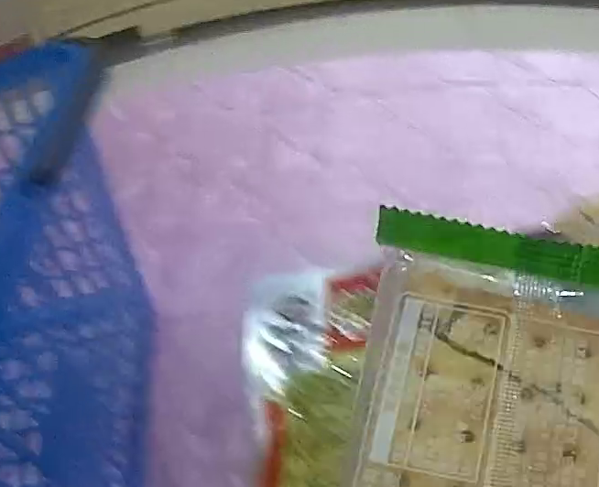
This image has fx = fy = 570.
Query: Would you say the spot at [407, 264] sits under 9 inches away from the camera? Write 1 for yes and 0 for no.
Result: 1
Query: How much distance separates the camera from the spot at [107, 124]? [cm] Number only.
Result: 38.2
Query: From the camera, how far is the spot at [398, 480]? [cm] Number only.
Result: 9.1
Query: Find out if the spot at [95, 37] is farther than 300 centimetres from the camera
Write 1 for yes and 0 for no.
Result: 0
